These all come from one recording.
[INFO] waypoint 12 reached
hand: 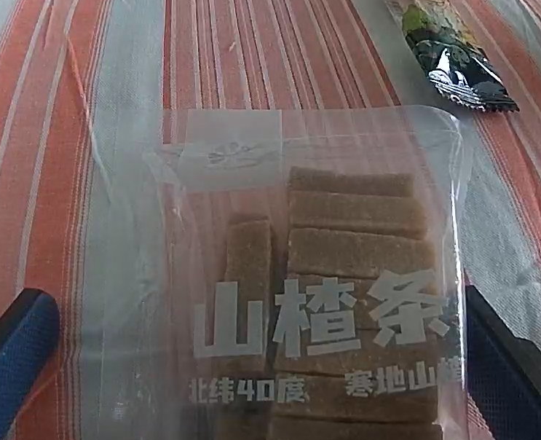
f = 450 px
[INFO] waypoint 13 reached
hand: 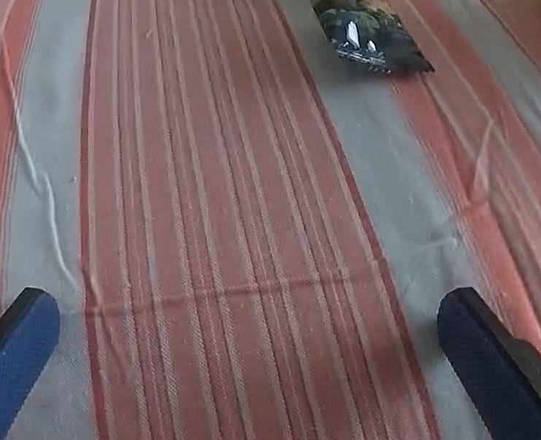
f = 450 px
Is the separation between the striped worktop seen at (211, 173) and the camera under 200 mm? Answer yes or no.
yes
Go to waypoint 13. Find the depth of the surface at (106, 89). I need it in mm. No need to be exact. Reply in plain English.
The surface at (106, 89) sits 149 mm from the camera.
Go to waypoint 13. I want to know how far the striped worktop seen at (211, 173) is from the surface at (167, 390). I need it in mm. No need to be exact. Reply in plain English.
The 3D distance between the striped worktop seen at (211, 173) and the surface at (167, 390) comes to 65 mm.
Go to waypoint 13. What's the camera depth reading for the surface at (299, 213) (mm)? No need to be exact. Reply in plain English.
Along the camera's viewing axis, the surface at (299, 213) is 129 mm out.
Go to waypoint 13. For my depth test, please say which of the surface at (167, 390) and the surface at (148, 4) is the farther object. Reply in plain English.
From the camera's viewpoint, the farther of the surface at (167, 390) and the surface at (148, 4) is the surface at (148, 4).
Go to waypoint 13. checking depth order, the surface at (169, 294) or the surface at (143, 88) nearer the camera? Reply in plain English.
Looking at the surface at (169, 294) and the surface at (143, 88), the camera sits closer to the surface at (169, 294).
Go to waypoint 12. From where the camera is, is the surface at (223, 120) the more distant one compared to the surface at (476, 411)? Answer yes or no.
yes
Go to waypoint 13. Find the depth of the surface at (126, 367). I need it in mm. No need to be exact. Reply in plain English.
The camera sees the surface at (126, 367) at a depth of 106 mm.
